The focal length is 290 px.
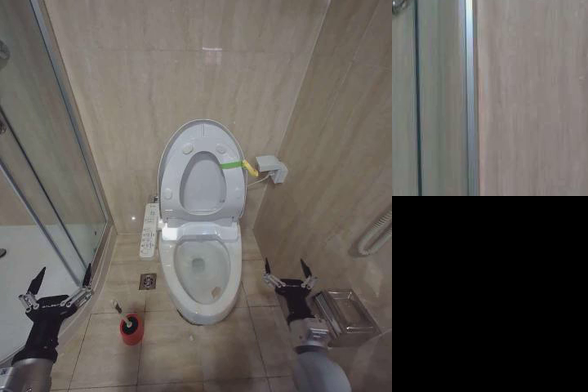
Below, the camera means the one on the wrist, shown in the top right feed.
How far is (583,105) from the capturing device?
2.832 feet

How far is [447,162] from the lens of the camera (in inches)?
29.41

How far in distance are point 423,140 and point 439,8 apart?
0.945 feet

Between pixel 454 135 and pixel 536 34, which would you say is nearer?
pixel 454 135

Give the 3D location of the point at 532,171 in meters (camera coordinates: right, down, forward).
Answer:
(0.128, 0.168, 0.866)

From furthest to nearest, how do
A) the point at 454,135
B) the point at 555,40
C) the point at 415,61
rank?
the point at 555,40 > the point at 454,135 > the point at 415,61

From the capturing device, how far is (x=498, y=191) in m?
0.88

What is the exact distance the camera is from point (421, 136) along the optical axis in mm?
536

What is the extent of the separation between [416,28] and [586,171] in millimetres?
569

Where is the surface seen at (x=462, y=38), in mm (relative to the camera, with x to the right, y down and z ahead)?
(-82, -133, 907)

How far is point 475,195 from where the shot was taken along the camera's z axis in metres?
0.88

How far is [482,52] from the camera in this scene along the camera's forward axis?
3.103 feet

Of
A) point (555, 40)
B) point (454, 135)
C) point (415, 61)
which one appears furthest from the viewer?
point (555, 40)

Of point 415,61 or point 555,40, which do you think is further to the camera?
point 555,40

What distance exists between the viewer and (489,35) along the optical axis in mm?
949

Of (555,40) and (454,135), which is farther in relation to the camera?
(555,40)

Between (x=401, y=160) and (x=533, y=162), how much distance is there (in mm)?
486

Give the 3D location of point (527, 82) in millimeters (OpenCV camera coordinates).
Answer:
(118, -37, 905)

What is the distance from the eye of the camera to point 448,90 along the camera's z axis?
0.78 metres

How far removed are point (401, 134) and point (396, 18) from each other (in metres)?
0.17

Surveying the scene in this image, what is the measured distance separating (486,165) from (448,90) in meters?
0.23

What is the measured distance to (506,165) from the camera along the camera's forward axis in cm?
88.2

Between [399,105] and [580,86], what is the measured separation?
571 millimetres
